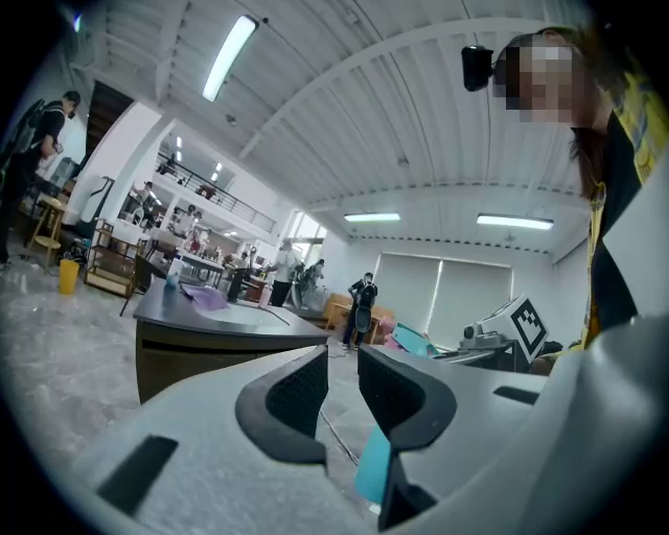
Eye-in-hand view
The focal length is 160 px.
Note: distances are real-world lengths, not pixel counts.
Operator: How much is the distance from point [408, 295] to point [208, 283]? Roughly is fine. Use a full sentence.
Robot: Taking depth into account, point [408, 295] and point [208, 283] are 14 feet apart.
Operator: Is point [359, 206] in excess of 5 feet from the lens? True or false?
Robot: true
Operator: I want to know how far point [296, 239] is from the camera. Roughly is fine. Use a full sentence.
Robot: The scene depth at point [296, 239] is 18 feet.
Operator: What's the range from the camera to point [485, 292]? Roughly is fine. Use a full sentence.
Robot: Point [485, 292] lies at roughly 9 feet from the camera.
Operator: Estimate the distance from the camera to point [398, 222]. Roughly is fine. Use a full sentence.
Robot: The z-distance from the camera to point [398, 222] is 11 feet.
